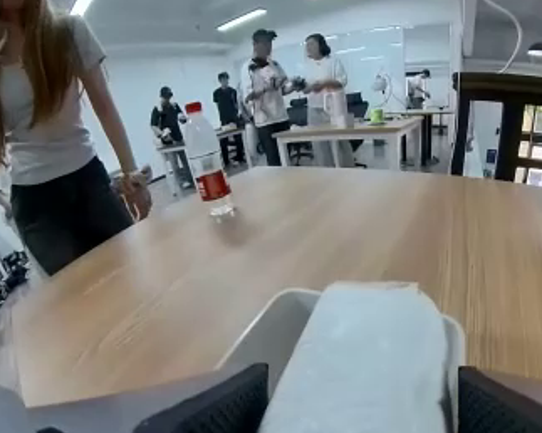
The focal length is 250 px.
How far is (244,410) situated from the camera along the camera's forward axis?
0.066 metres

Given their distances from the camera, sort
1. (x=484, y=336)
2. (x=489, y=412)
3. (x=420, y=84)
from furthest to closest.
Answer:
(x=420, y=84), (x=484, y=336), (x=489, y=412)

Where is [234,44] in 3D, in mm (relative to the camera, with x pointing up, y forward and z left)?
(3837, 5533, 1037)

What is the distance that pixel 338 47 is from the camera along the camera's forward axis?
439.9cm

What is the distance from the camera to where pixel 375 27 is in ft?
12.771

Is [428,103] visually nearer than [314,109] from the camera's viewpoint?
No

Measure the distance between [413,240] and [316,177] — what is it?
40.4 centimetres

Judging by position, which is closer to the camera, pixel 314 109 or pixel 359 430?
pixel 359 430

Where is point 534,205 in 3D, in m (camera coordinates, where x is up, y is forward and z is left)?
(0.037, 0.297, -0.461)

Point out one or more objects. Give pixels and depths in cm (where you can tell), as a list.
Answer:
- person (34, 113)
- shallow grey-white holder (264, 321): 16.1 cm
- white tissue pack (356, 390): 6.4 cm

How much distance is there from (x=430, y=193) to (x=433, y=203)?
2.16 inches

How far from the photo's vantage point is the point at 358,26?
4.044m

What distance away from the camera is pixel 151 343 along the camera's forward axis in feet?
0.849

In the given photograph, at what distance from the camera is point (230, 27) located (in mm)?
5340

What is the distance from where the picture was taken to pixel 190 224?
55.1 centimetres

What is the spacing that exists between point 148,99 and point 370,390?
5909 millimetres

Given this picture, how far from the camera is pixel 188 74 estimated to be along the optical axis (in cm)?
525.2

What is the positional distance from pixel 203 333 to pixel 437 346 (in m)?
0.229
